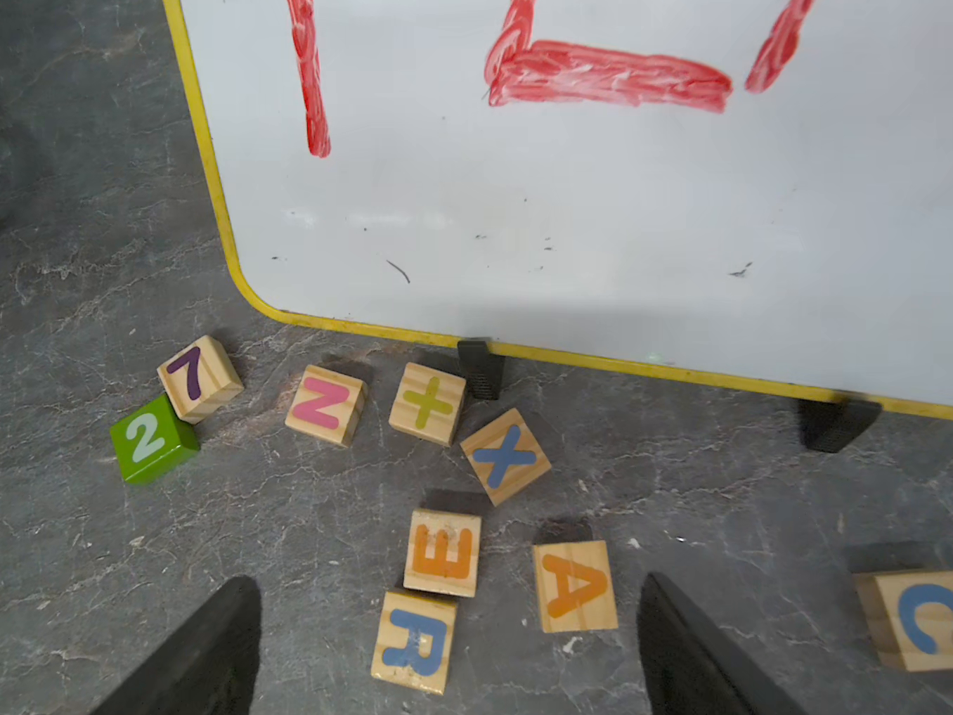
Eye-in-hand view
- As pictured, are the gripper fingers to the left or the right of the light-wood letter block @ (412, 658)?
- Right
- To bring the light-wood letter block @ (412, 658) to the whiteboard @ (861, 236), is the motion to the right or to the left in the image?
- Right
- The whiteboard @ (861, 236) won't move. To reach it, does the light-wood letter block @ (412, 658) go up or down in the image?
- Up
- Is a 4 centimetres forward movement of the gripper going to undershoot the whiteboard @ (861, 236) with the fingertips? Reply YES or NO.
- YES
